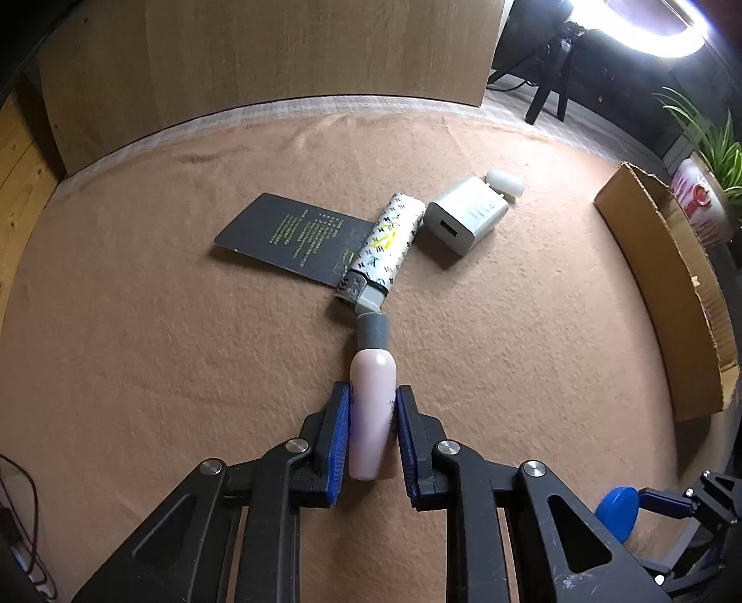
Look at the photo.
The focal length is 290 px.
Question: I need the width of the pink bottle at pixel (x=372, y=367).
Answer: 18 mm

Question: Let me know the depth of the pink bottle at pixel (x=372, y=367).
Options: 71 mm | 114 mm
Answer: 114 mm

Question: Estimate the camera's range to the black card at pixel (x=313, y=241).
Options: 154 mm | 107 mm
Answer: 154 mm

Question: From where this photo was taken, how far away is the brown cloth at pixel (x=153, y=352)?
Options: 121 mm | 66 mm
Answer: 121 mm

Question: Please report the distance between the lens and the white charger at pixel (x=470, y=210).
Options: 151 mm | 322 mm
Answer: 151 mm

